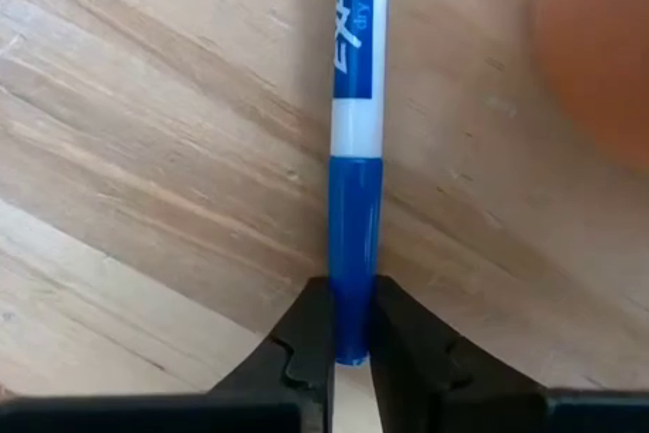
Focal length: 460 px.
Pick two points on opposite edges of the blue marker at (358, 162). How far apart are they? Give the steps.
Actual span ≈ 1.1 cm
Edge pixels: (330, 162), (382, 163)
Span in pixels = √((382 - 330)² + (163 - 162)²) = 52 px
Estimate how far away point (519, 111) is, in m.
0.105
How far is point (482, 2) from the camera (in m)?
0.101
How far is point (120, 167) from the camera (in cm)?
10.7
